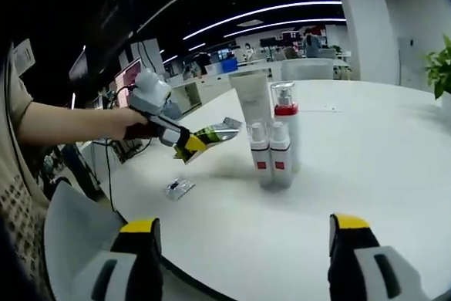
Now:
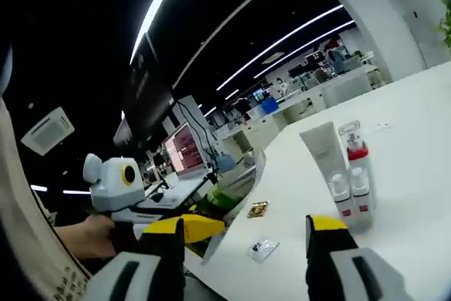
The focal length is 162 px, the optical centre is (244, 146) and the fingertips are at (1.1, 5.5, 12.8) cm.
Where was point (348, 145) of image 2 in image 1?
[277, 100]
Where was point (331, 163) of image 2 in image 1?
[255, 111]
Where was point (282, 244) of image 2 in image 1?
[197, 186]
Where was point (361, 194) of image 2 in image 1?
[278, 148]
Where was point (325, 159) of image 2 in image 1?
[251, 107]
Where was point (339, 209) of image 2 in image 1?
[254, 159]
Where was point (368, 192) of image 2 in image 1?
[286, 149]
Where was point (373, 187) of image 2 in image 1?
[296, 148]
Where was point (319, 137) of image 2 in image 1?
[250, 85]
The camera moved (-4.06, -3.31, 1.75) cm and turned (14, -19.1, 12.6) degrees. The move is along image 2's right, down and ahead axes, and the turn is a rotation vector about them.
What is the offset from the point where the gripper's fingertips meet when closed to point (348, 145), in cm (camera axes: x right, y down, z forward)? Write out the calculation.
Same point in image 1: (277, 100)
Lens distortion: too large to triangulate
Depth by eye ≈ 21.8 cm
Right of the camera ≈ 16.3 cm
Down from the camera ≈ -0.1 cm
Offset = (right, down, depth) - fingertips = (16.3, -0.1, 21.8) - (1.1, 5.5, 12.8) = (15.2, -5.6, 9.0) cm
Between the fingers? no
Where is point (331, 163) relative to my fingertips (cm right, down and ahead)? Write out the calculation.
Same point in image 1: (255, 111)
Lens distortion: too large to triangulate
Depth by eye ≈ 24.0 cm
Right of the camera ≈ 14.3 cm
Down from the camera ≈ 2.8 cm
Offset = (right, down, depth) - fingertips = (14.3, 2.8, 24.0) - (1.1, 5.5, 12.8) = (13.2, -2.7, 11.2) cm
Between the fingers? no
